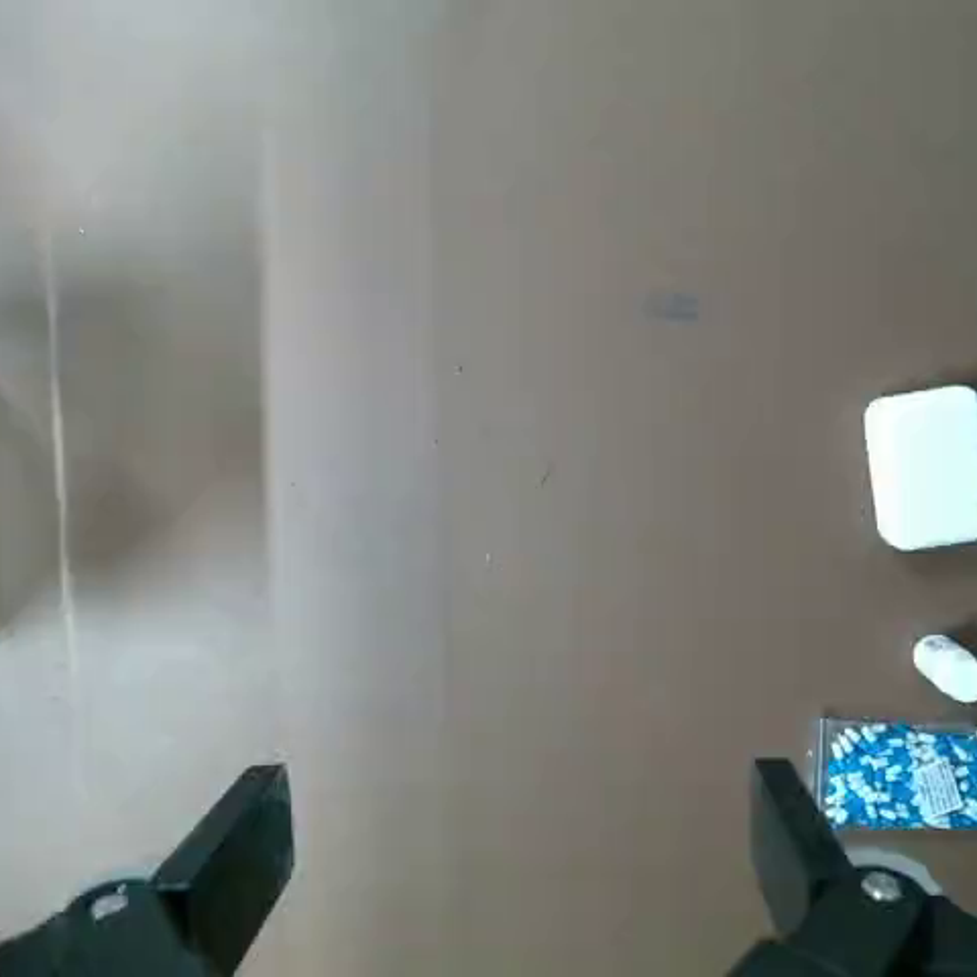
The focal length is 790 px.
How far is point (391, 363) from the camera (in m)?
0.578
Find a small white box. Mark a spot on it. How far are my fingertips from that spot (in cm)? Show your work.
Where the fingertips would meet: pixel (527, 768), depth ≈ 15.6 cm
Small white box: pixel (927, 438), depth ≈ 53.1 cm
Ahead = object depth - fingertip depth = 53.1 - 15.6 = 37.5 cm
Right of the fingertips ≈ 25.0 cm
Down from the fingertips ≈ -9.1 cm
Total distance = √(ahead² + right² + down²) = √(37.5² + 25.0² + (-9.1)²) = 46.0 cm
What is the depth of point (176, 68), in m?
0.562
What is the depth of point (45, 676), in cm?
61.8
